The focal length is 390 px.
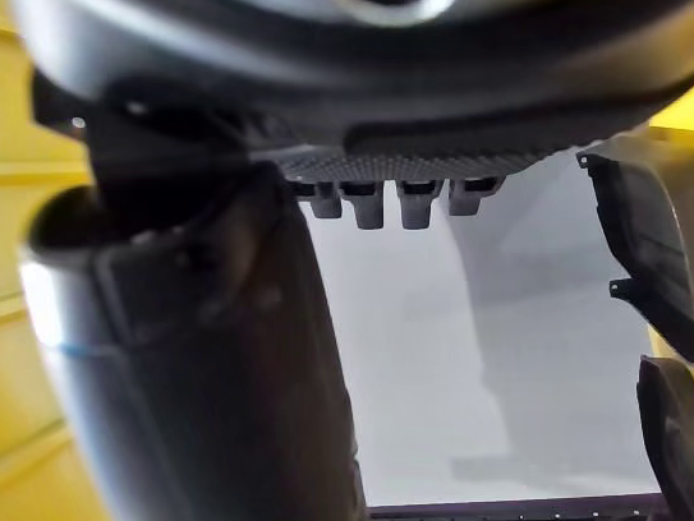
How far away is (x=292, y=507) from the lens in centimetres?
6.5

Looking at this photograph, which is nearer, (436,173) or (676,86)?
(676,86)

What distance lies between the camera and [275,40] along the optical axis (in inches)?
1.99

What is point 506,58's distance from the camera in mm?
52

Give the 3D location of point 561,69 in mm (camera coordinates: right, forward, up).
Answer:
(29, 52, 26)

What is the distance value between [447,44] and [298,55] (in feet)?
0.065

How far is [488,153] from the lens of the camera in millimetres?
67

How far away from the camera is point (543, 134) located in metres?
0.062

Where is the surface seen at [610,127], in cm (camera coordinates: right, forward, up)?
(4.2, 6.0, 2.1)

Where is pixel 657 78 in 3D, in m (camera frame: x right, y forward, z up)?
(0.044, 0.054, 0.026)

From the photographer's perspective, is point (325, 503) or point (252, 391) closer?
point (252, 391)

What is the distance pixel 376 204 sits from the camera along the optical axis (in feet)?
0.459

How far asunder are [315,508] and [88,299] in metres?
0.052

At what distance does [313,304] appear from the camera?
0.230ft

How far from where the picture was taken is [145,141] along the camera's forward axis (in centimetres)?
5.7

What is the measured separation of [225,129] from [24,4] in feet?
0.092

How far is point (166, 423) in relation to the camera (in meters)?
0.050

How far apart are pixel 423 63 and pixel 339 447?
0.224 feet

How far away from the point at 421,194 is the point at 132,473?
10.8cm

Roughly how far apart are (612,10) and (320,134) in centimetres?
4.2

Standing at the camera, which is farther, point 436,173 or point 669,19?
point 436,173
